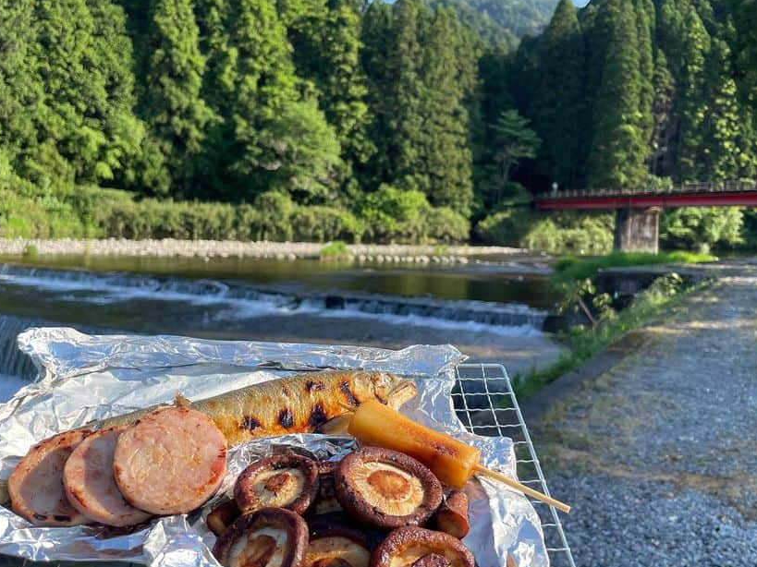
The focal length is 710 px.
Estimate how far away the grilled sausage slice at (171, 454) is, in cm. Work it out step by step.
Edge pixels: (112, 461), (227, 461)
Real size: about 6.0 cm
Apparent size = 227 - 112 = 115 px
Depth = focal length * real size / apparent size = 710 * 6.0 / 115 = 37.0 cm
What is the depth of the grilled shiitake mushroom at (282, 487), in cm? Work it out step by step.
Edge pixels: (234, 484), (318, 484)
Real size: about 4.5 cm
Apparent size = 318 - 234 = 84 px
Depth = focal length * real size / apparent size = 710 * 4.5 / 84 = 38.0 cm
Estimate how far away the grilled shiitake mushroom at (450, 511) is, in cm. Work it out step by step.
Edge pixels: (457, 489), (457, 538)
Real size: about 2.5 cm
Apparent size = 538 - 489 = 49 px
Depth = focal length * real size / apparent size = 710 * 2.5 / 49 = 36.2 cm
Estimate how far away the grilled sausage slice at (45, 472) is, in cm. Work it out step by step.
Edge pixels: (61, 432), (61, 527)
Real size: about 5.0 cm
Apparent size = 527 - 432 = 95 px
Depth = focal length * real size / apparent size = 710 * 5.0 / 95 = 37.4 cm
